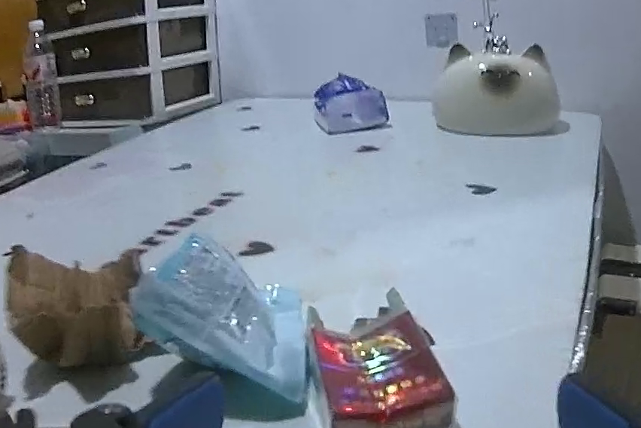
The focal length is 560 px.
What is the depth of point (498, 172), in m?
0.589
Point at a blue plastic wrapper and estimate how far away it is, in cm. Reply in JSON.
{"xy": [226, 321], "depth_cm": 26.1}
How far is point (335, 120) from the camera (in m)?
0.769
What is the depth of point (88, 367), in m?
0.290
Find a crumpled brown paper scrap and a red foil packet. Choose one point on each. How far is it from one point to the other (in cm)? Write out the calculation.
Crumpled brown paper scrap: pixel (72, 317), depth ≈ 26.2 cm
Red foil packet: pixel (384, 377), depth ≈ 24.7 cm
Gap in the image plane ≈ 16.9 cm
Depth gap = 26.2 − 24.7 = 1.5 cm
Straight-line distance = √(gap in the image plane² + depth gap²) = √(16.9² + 1.5²) = 17.0 cm
